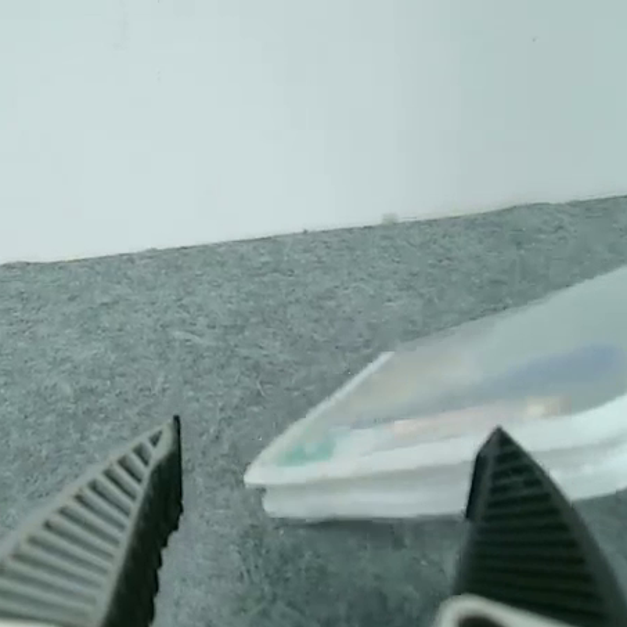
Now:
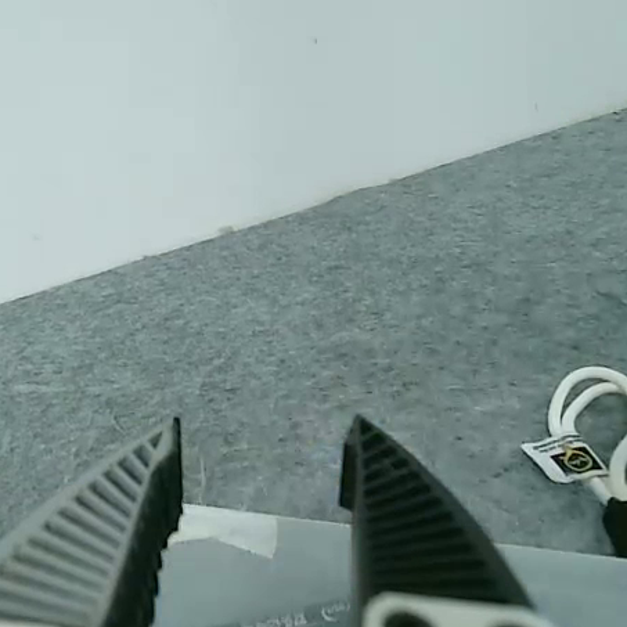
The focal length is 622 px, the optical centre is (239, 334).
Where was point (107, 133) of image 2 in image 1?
[299, 106]
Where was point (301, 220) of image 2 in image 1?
[468, 224]
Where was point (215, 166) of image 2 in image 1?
[393, 154]
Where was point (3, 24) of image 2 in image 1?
out of view
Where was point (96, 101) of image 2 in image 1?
[297, 74]
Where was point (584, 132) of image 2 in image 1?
out of view
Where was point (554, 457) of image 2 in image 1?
out of view
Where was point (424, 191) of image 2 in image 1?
[607, 219]
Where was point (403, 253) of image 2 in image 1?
[574, 281]
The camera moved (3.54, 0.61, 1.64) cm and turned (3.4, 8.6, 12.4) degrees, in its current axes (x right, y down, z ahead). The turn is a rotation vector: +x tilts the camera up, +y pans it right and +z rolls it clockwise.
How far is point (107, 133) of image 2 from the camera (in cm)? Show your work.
Match in image 1: (299, 106)
Lens distortion: small
Corrected for the turn = (299, 106) rotated by (-3.4, -8.6, -12.4) degrees = (160, 149)
Parallax in x = 160 - 107 = 53 px
Pixels from centre = 160 - 239 = -79 px
Depth = (focal length · move right - pixels from centre · move ahead) / parallax = (622 · 3.54 - (-79) · 1.64) / 53 = (2201.88 - (-129.56)) / 53 = 2331.44 / 53 = 44.0 cm
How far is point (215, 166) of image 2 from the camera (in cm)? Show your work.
Match in image 1: (393, 154)
Lens distortion: small
Corrected for the turn = (393, 154) rotated by (-3.4, -8.6, -12.4) degrees = (259, 179)
Parallax in x = 259 - 215 = 44 px
Pixels from centre = 259 - 239 = 20 px
Depth = (focal length · move right - pixels from centre · move ahead) / parallax = (622 · 3.54 - 20 · 1.64) / 44 = (2201.88 - 32.8) / 44 = 2169.08 / 44 = 49.3 cm
